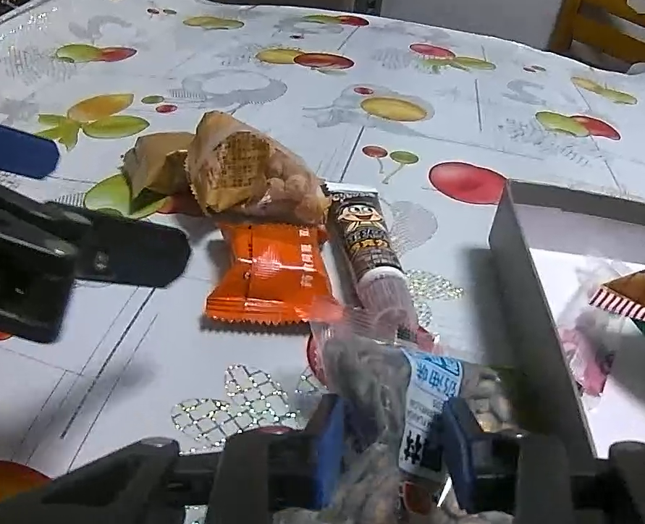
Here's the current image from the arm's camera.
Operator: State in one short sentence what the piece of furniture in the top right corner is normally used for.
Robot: It is normally used for sitting on.
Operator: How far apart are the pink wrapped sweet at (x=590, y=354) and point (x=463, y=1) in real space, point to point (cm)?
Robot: 142.6 cm
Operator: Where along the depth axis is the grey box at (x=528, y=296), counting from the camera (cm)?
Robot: 20.2 cm
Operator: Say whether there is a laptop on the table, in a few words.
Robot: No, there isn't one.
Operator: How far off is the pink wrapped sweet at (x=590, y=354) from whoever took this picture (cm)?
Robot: 21.0 cm
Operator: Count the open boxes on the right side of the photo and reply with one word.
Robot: One
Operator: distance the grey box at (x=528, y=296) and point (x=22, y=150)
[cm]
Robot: 21.1 cm
